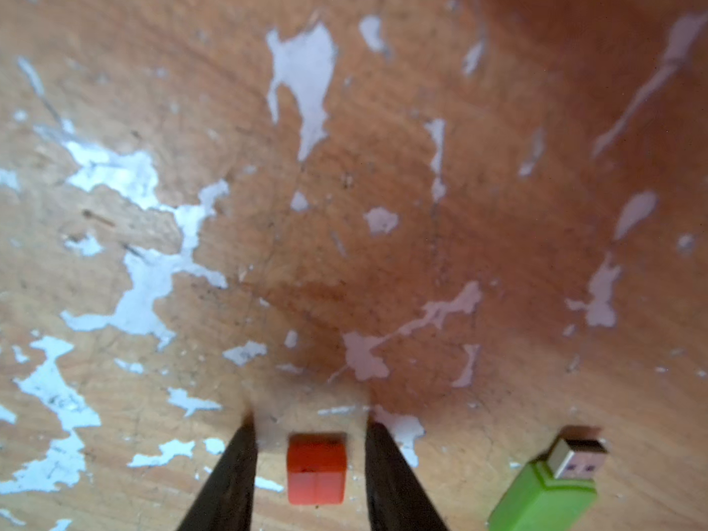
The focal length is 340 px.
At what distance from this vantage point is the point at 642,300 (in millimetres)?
89

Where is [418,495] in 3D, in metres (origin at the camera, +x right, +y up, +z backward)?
(0.013, -0.044, -0.074)

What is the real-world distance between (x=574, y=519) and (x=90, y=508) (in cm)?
15.8

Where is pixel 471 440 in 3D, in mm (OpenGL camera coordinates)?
(34, -49, -109)

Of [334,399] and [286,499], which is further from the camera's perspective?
[286,499]

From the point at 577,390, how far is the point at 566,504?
0.131 feet

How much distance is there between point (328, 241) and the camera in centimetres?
6.9

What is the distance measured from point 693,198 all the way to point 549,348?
4.1 cm

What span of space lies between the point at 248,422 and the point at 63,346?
0.050 m

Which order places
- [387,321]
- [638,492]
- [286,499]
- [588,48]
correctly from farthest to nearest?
[638,492] → [286,499] → [387,321] → [588,48]

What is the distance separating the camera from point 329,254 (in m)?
0.070

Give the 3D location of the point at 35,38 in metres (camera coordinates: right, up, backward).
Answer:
(-0.049, 0.032, -0.045)

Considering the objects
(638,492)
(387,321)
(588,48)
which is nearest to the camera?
(588,48)

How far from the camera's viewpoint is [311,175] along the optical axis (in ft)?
0.202

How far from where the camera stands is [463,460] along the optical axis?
0.114 meters

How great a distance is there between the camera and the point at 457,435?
10.7cm

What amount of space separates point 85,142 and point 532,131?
0.259 feet

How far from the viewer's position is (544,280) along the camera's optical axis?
0.082 meters

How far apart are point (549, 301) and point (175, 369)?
9.1 centimetres

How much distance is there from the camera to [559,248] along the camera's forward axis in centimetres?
7.8

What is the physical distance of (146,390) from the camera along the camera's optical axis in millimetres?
82

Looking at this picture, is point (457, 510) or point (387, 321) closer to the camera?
point (387, 321)

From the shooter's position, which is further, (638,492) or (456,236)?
(638,492)
